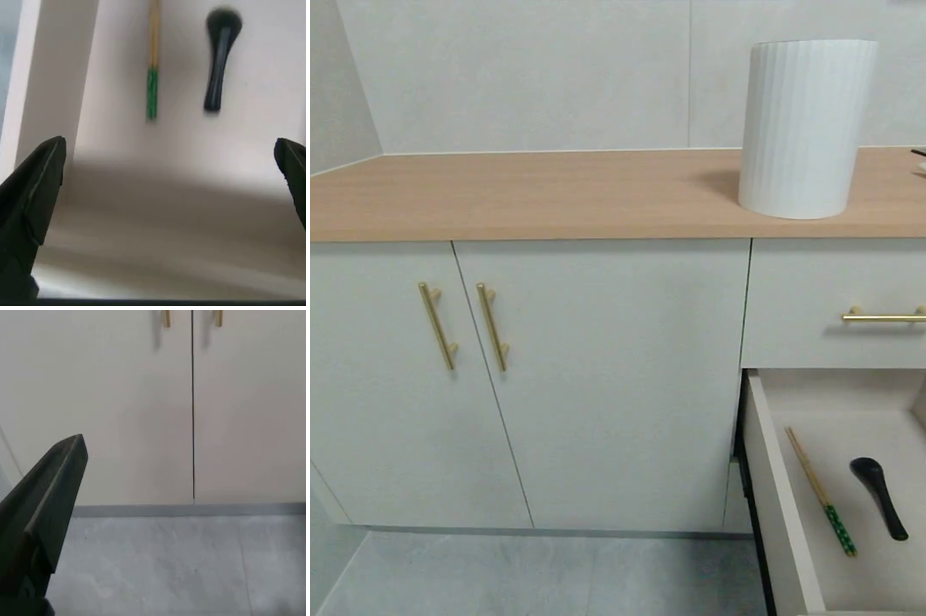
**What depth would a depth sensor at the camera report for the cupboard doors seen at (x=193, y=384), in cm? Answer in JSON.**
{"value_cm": 61.5}

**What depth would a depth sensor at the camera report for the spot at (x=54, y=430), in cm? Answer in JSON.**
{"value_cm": 70.6}

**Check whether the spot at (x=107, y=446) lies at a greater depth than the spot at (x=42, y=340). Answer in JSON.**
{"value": true}

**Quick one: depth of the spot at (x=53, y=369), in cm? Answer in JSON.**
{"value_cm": 61.3}

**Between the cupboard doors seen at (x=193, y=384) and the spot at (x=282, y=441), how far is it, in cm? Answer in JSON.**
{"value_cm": 24.4}

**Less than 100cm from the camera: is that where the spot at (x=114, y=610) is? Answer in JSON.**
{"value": true}

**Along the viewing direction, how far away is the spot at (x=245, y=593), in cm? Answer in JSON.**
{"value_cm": 78.3}

